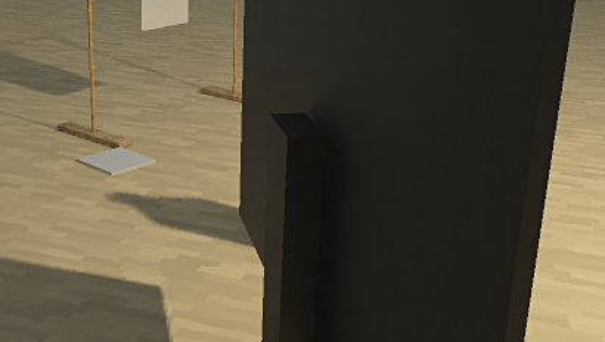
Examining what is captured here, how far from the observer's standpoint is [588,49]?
235.8cm

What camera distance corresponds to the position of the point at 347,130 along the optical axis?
513 mm

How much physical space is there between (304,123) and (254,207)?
0.784 ft

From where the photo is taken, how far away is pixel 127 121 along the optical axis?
1546 millimetres

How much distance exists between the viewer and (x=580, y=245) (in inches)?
43.92

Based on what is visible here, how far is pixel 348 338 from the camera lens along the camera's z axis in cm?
52.6

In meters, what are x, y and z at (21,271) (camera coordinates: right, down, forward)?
(-0.321, 0.116, 0.959)

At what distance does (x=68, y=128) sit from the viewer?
1.455m

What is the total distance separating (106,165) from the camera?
1298 millimetres

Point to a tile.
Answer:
(115, 161)

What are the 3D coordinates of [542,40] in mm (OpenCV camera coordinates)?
(80, -44, 297)

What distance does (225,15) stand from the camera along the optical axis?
8.852 ft
